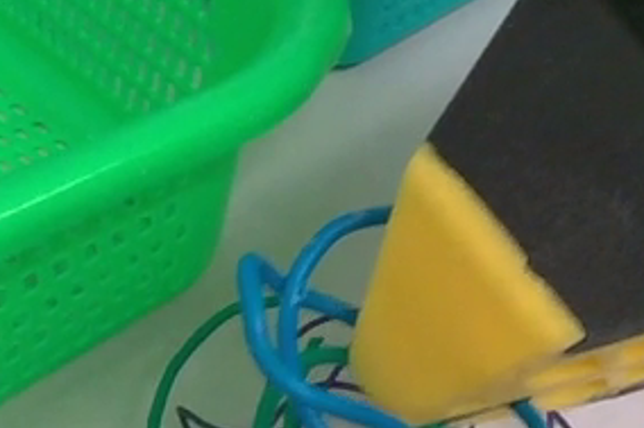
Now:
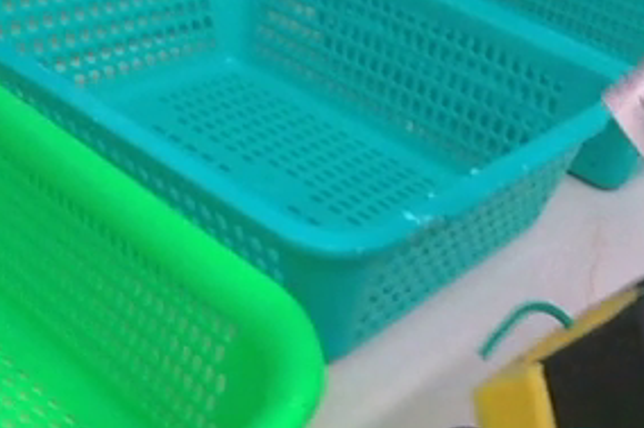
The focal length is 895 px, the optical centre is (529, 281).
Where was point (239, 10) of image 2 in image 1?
out of view
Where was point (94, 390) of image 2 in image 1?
[48, 76]
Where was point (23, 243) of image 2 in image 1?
out of view
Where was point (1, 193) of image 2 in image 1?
out of view
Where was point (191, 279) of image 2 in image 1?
out of view
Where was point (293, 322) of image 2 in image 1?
out of view
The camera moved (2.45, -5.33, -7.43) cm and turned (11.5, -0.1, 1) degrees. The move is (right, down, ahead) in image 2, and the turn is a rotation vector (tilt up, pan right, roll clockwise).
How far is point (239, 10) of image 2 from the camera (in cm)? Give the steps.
Same point in image 1: out of view, so can't triangulate
Estimated depth ~ 64.2 cm
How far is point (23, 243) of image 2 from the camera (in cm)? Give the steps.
Same point in image 1: out of view, so can't triangulate
Estimated depth ~ 39.2 cm
